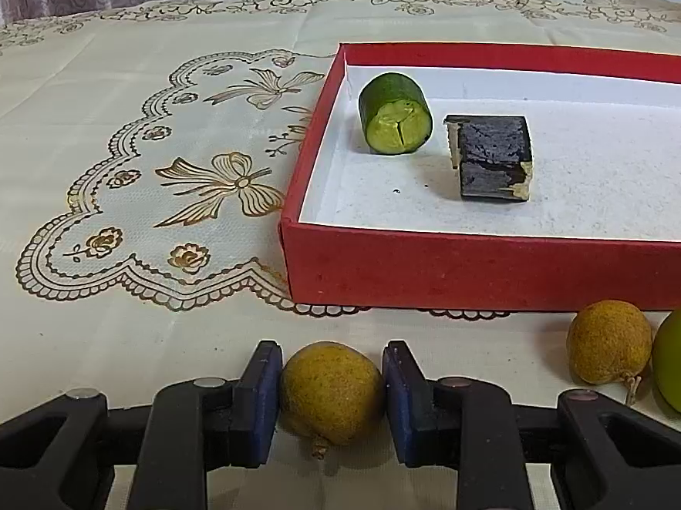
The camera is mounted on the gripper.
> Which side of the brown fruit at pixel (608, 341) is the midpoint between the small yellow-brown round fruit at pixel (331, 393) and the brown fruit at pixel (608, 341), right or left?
Left
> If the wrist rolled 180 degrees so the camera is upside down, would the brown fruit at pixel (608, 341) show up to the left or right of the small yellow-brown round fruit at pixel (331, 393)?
Left
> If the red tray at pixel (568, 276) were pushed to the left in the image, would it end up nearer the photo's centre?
Yes
